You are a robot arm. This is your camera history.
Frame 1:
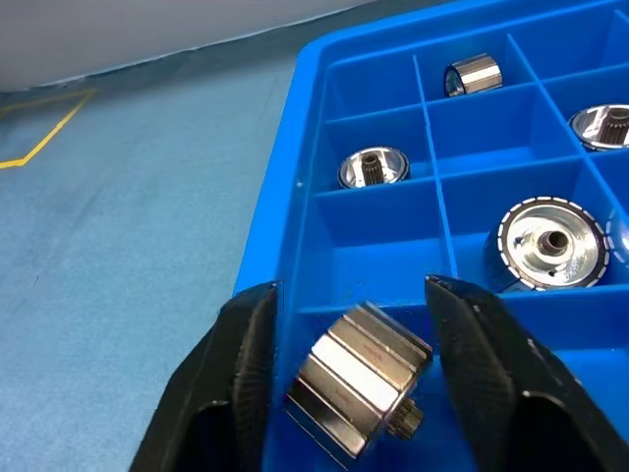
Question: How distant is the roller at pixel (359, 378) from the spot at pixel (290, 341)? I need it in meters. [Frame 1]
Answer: 0.030

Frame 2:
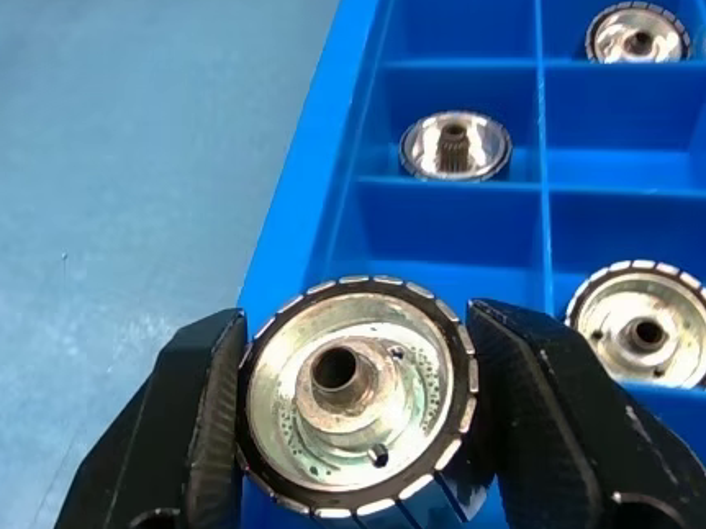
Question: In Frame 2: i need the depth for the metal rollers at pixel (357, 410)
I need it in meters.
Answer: 0.090

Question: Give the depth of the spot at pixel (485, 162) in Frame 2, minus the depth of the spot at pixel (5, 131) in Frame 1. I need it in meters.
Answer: -0.354

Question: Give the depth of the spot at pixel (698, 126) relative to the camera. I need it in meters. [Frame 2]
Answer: 0.219

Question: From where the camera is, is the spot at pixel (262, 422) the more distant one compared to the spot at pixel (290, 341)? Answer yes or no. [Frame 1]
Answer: No

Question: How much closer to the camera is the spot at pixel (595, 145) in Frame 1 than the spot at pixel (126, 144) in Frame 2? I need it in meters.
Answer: 0.170

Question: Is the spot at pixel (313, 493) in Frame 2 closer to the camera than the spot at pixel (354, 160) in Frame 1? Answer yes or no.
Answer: Yes

